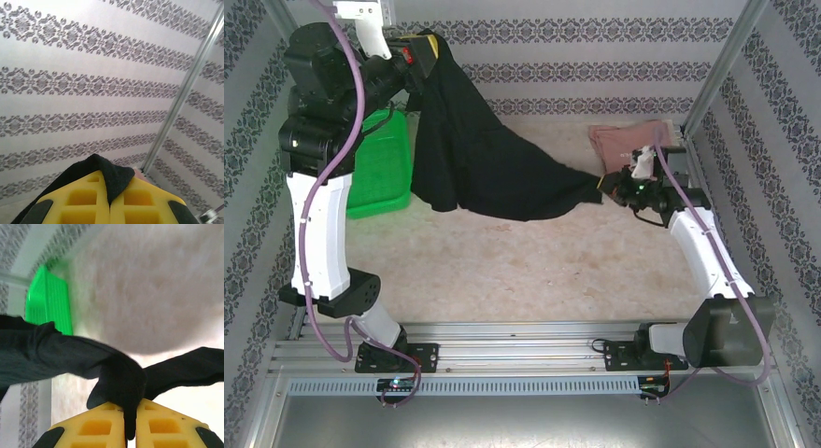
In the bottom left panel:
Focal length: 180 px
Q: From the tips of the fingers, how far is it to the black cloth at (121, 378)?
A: 0.017 m
